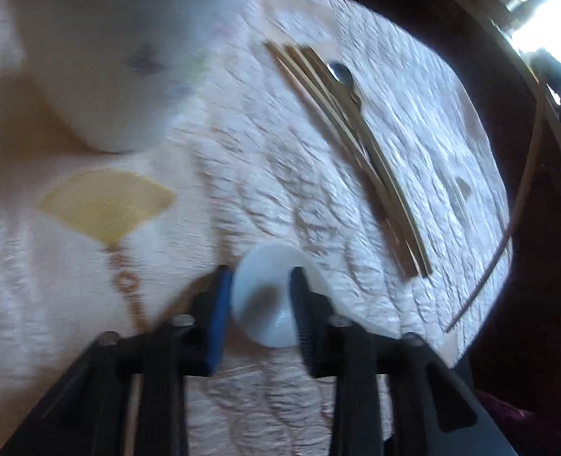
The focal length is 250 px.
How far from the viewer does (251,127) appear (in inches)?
6.16

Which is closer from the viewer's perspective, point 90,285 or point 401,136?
point 90,285

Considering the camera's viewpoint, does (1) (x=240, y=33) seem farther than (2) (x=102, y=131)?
Yes

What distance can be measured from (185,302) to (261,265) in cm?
4.3

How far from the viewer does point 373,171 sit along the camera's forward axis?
19.5 cm

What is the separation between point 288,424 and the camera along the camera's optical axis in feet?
0.364

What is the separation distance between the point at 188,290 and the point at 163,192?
0.174ft

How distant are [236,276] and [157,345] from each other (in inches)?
2.43

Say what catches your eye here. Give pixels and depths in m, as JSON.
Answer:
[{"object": "metal spoon", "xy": [340, 73], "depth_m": 0.205}, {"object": "white spoon", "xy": [266, 296], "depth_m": 0.127}]

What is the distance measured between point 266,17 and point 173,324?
257 mm

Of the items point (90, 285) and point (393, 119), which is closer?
point (90, 285)

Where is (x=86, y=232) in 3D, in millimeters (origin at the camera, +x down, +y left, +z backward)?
(4, 94, -96)

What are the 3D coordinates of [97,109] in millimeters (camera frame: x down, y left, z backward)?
(-49, 76, -76)

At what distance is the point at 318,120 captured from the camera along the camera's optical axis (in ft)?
0.606

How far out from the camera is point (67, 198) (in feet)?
0.308

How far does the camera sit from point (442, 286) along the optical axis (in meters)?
0.201

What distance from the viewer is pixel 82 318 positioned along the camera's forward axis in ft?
0.276

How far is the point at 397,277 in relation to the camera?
0.175m
